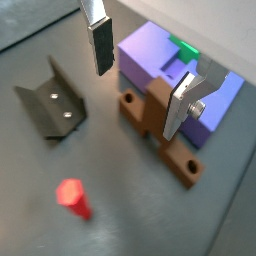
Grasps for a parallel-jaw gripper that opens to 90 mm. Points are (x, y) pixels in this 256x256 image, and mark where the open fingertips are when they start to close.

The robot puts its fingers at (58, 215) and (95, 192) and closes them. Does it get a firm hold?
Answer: Yes

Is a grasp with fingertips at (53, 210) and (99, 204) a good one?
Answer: Yes

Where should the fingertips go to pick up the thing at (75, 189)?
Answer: [[62, 220], [90, 183]]

